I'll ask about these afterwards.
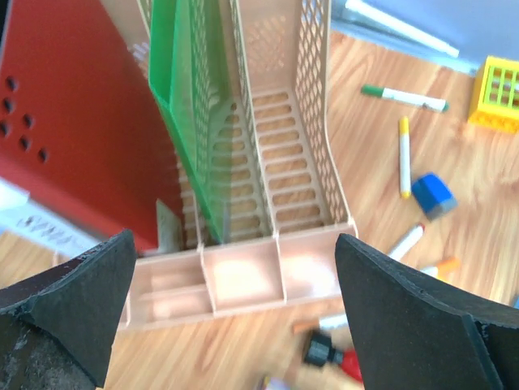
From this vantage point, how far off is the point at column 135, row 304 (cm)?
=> 38.8
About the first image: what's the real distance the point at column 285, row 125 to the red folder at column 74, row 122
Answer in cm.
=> 32.9
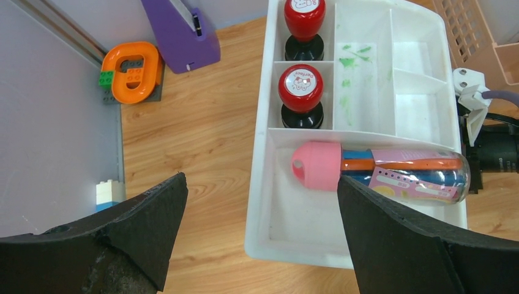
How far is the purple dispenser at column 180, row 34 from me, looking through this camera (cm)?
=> 47.2
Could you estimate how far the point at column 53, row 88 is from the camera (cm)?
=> 44.6
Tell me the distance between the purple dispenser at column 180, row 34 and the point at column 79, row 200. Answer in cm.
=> 33.9
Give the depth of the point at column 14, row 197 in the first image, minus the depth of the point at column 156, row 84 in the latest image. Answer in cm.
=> -29.5
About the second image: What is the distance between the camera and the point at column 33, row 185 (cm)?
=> 37.4
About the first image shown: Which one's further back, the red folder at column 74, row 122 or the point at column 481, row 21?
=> point at column 481, row 21
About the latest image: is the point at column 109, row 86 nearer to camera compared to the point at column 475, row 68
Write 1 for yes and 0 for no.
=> 0
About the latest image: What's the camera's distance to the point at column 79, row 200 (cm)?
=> 44.9
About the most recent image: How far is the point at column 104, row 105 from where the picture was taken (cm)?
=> 55.6
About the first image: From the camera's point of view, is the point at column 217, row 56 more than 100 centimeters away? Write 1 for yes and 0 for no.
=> 0
